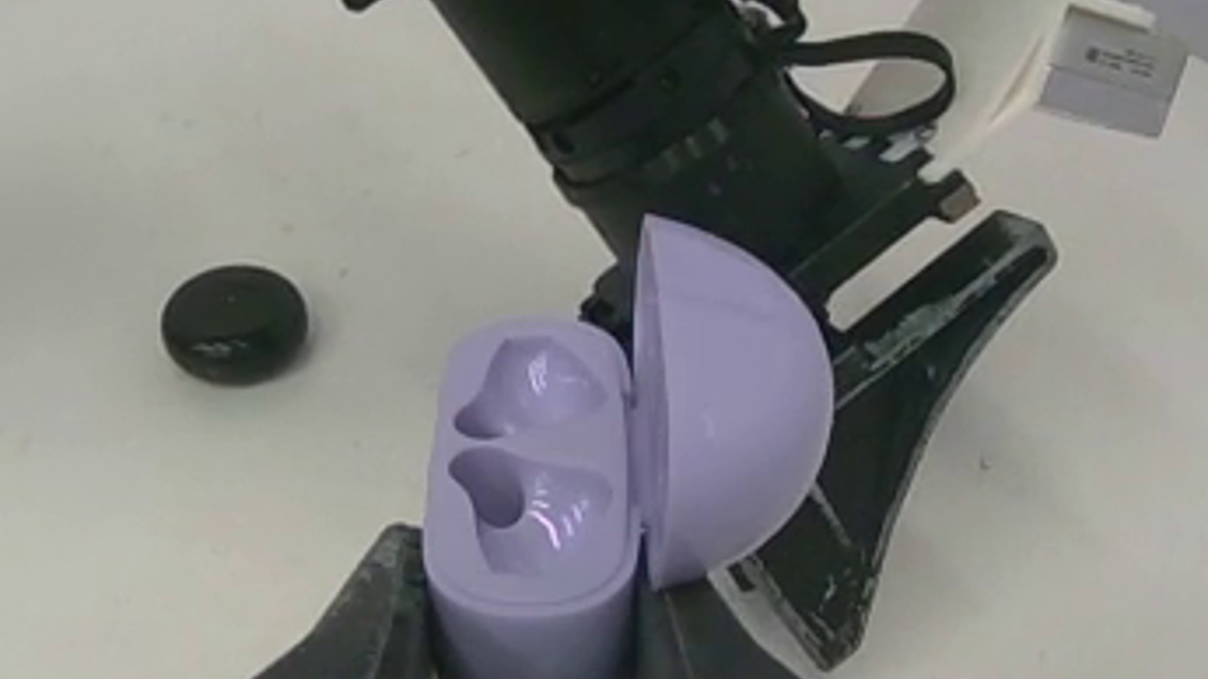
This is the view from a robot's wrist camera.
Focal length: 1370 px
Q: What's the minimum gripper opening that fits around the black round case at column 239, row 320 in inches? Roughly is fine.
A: 2 in.
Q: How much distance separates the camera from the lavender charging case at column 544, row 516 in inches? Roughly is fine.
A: 5 in.
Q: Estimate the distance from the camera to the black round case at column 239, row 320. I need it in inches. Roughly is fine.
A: 18 in.
